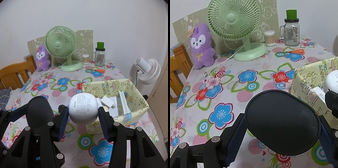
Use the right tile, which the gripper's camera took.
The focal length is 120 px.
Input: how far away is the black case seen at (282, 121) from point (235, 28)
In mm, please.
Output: Straight line: 413 millimetres.
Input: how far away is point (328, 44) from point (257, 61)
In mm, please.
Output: Straight line: 607 millimetres.
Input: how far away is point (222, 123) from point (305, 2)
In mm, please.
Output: Straight line: 734 millimetres.
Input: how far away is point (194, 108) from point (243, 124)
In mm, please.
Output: Straight line: 349 millimetres.
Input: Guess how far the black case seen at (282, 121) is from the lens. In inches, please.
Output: Roughly 3.9 inches.
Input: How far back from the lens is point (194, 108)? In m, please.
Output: 0.385 metres or so.
